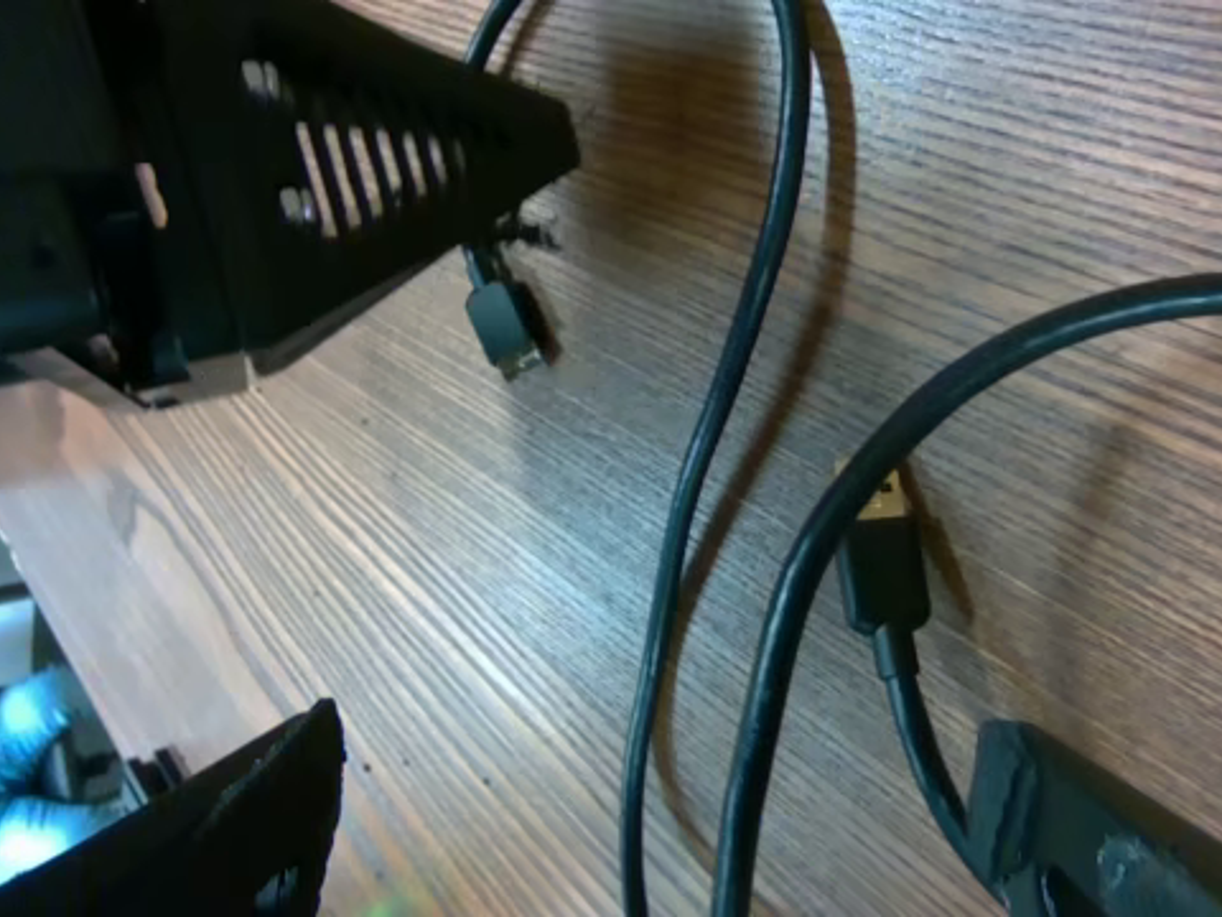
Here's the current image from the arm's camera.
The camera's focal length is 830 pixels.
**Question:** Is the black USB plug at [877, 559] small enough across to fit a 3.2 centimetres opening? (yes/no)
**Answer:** Yes.

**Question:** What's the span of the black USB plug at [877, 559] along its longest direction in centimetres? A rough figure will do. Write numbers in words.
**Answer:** Three centimetres.

